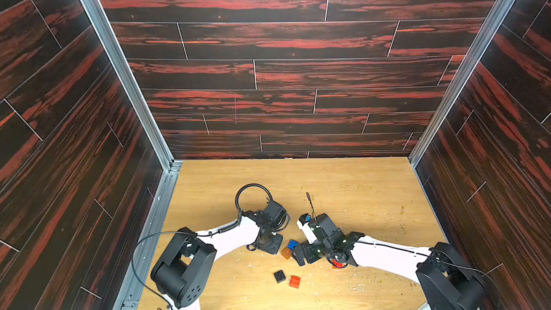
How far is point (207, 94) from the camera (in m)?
0.967
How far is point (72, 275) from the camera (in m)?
0.691
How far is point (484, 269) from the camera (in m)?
0.835
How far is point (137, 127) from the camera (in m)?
1.017
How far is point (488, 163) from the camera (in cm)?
80.8
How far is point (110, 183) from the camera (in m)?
0.850
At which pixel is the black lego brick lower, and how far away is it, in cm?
(279, 275), 87.1 cm
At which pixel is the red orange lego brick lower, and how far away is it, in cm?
(294, 282), 85.7 cm
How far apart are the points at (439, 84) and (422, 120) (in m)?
0.165
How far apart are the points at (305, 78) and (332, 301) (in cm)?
77.3
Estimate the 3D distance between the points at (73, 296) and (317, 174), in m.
0.960
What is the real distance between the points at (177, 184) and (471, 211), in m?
1.153
